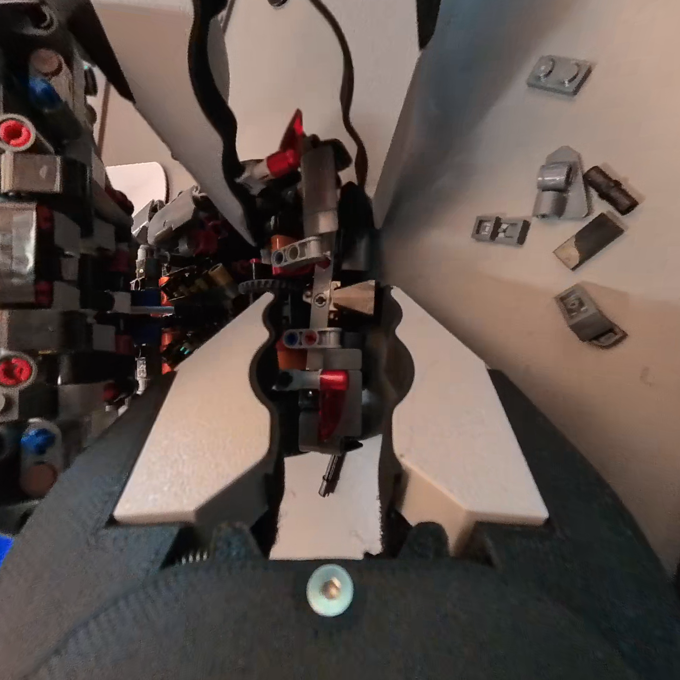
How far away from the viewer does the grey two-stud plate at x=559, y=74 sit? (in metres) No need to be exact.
0.11 metres
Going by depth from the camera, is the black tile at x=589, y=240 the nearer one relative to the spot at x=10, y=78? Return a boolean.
false
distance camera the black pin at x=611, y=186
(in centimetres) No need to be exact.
10 centimetres
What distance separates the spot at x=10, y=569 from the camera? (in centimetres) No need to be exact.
5 centimetres
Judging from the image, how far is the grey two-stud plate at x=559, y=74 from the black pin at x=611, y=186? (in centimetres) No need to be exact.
4 centimetres
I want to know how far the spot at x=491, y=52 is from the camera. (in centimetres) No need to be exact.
13 centimetres
